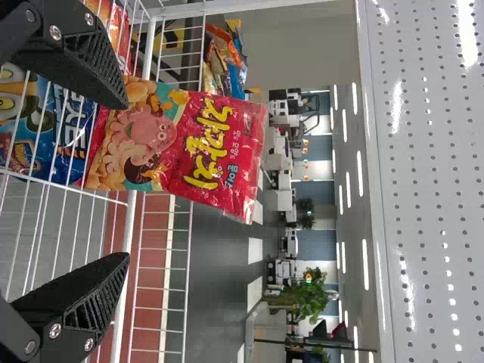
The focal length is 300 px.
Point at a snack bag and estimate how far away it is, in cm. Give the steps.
Position in the image: (190, 144)
Endpoints: (94, 128), (259, 165)
Apparent size = √((259 − 94)² + (165 − 128)²) = 169 px
True size ≈ 21.9 cm
Depth = focal length × true size ÷ apparent size = 300 × 21.9 ÷ 169 = 38.9 cm
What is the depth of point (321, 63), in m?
2.14
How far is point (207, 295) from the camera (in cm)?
354.7
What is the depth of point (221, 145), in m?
0.39
